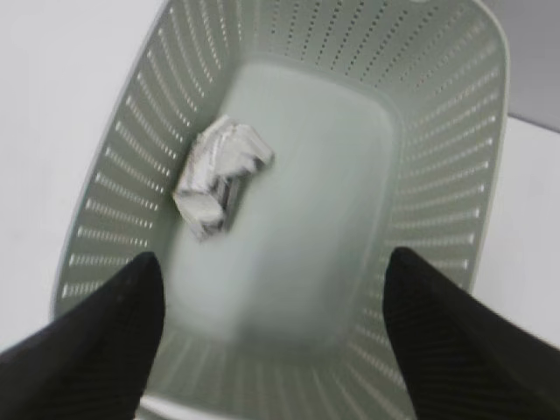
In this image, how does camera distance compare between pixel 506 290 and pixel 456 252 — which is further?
pixel 506 290

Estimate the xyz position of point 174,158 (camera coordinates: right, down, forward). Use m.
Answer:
(-0.058, -0.019, 0.233)

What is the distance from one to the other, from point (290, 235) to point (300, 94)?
0.285 feet

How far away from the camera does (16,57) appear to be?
0.243 m

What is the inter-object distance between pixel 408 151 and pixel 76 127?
0.622ft

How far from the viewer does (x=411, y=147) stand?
0.824 ft

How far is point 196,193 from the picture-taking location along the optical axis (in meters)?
0.240

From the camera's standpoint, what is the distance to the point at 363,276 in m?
0.247

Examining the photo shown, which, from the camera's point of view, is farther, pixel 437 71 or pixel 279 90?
pixel 279 90

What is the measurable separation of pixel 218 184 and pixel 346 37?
106mm

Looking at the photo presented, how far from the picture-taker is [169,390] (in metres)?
0.169

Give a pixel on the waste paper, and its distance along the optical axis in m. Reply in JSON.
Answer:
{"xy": [220, 175], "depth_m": 0.245}

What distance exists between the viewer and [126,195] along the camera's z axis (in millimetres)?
195

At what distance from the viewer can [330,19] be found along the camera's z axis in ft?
0.722

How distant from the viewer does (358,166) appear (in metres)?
0.258

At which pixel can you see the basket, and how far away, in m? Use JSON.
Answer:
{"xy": [437, 227], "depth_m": 0.199}

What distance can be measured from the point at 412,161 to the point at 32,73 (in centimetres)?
22.0

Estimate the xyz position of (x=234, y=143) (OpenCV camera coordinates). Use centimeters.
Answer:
(-2.7, -2.9, 24.8)
